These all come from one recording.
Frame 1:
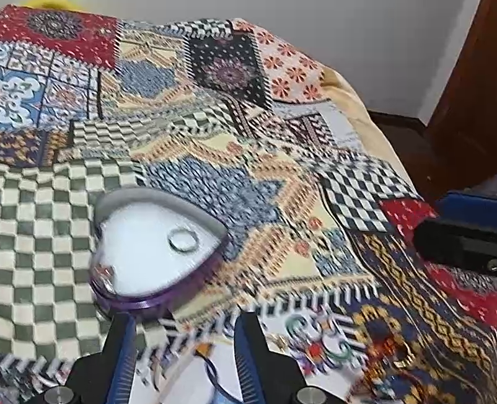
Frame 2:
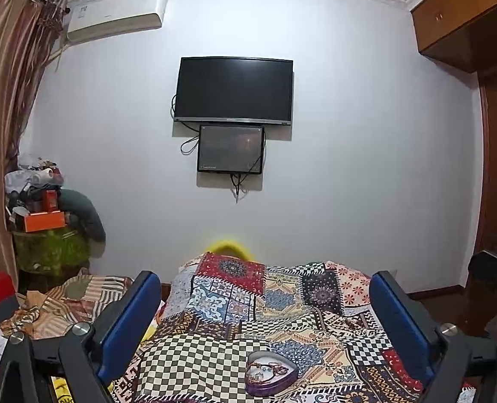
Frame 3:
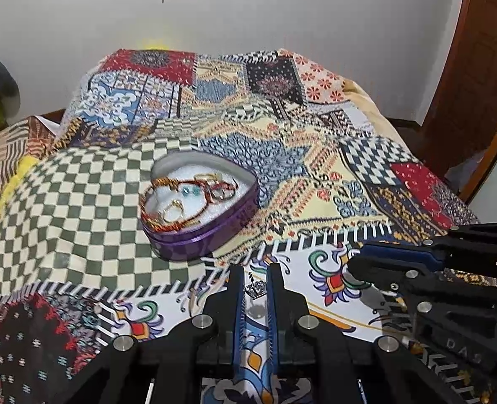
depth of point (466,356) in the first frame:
24 centimeters
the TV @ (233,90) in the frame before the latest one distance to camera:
152 centimeters
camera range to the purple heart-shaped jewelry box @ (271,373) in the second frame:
41 centimeters
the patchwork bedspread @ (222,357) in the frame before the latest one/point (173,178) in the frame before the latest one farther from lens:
point (173,178) in the frame before the latest one
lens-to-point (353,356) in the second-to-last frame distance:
46 centimeters
